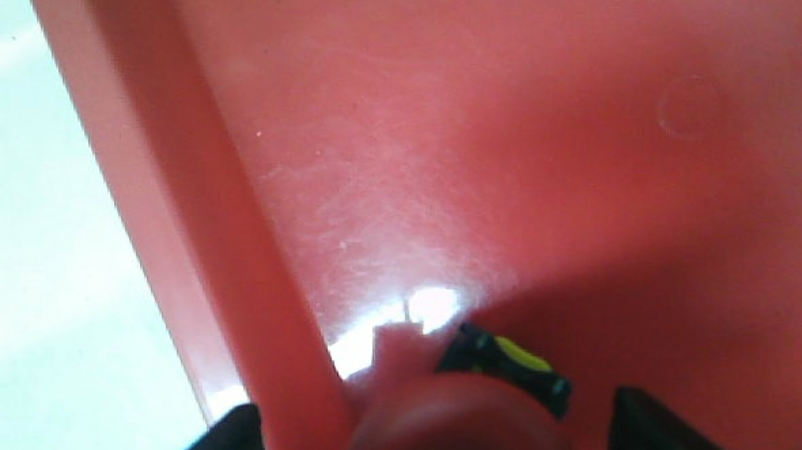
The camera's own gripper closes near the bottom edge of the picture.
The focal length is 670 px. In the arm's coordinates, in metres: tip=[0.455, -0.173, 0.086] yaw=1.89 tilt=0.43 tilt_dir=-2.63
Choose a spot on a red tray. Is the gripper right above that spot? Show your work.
Red tray: at (602, 158)
Going straight down, the gripper lands at: (448, 449)
Error right in the picture ≈ 0.037 m
Error up in the picture ≈ 0.063 m
Picture right, in the arm's axes = (cos(yaw), sin(yaw)) = (cos(1.89), sin(1.89)) = (-0.314, 0.949)
Picture up, in the arm's axes = (-sin(yaw), cos(yaw)) = (-0.949, -0.314)
Move = error right × picture right + error up × picture up = 0.037 × (-0.314, 0.949) + 0.063 × (-0.949, -0.314) = (-0.071, 0.015) m
Target = tip + move = (0.455, -0.173) + (-0.071, 0.015) = (0.384, -0.158) m
Distance to move = √((-0.071)² + 0.015²) = 0.073 m
Lined up (within 0.02 m)? 0.073 ≥ 0.02, so no
